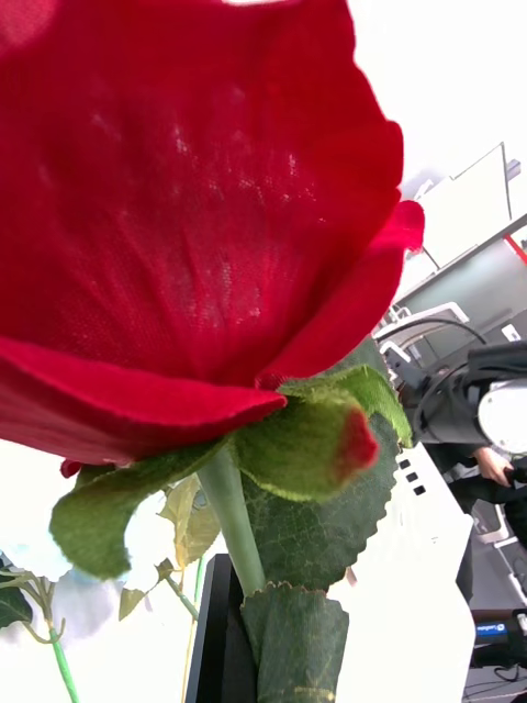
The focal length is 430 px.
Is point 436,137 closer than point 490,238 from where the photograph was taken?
Yes

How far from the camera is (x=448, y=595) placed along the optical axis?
77.3 cm

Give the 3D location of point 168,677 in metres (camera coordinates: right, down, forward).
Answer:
(-0.069, 0.243, 0.317)

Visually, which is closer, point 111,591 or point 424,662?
point 111,591

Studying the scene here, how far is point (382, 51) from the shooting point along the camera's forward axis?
2.33 metres

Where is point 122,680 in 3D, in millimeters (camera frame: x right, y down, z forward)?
(-95, 226, 292)

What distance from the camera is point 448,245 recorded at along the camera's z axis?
127.03 inches

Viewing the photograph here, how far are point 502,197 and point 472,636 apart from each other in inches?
118.75

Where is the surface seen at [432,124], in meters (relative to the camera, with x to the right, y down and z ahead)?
(1.054, -1.404, 2.634)

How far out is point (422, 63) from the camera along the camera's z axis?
2393mm

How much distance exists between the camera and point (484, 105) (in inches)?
100.61

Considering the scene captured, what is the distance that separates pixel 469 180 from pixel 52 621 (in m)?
3.32

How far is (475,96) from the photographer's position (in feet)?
8.26

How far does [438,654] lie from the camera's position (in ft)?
2.08

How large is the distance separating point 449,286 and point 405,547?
3.13 metres

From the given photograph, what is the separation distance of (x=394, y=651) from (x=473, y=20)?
9.632 feet

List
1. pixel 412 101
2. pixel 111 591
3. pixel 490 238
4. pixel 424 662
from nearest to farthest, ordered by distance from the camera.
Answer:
pixel 111 591
pixel 424 662
pixel 412 101
pixel 490 238

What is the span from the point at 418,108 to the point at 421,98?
0.05 meters

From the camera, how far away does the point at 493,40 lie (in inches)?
91.87

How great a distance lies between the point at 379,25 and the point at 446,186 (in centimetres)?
109.1

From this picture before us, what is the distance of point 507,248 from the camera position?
3.19 metres

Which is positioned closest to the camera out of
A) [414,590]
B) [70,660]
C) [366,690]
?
[70,660]
